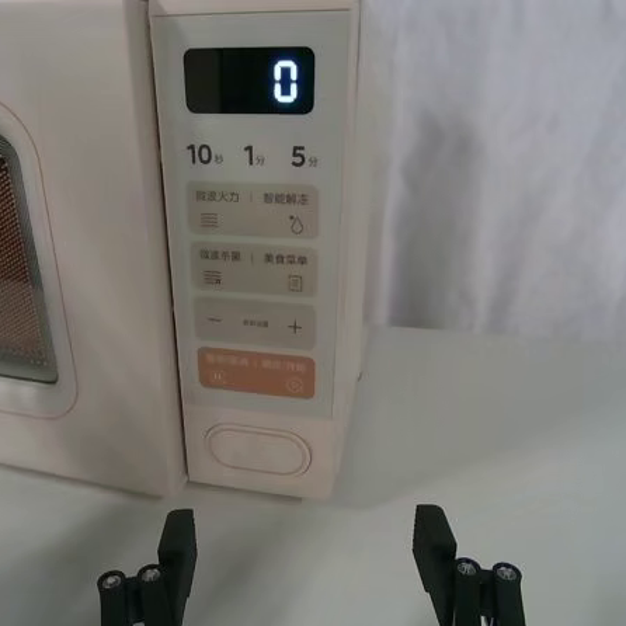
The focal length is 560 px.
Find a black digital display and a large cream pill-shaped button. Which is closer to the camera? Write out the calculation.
Black digital display: pixel (249, 80), depth ≈ 21.5 cm
Large cream pill-shaped button: pixel (258, 451), depth ≈ 29.0 cm
Comparison: 21.5 < 29.0
Answer: black digital display
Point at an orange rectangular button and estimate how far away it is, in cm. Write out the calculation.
Location: (254, 375)
Edges: (198, 366), (315, 379)
Apparent size = sqrt((315 - 198)^2 + (379 - 366)^2) = 118 px
Actual size ≈ 5.9 cm
Depth = focal length * actual size / apparent size = 560 * 5.9 / 118 = 28.0 cm
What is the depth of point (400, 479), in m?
0.334
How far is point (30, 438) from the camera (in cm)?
32.6
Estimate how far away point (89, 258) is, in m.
0.265
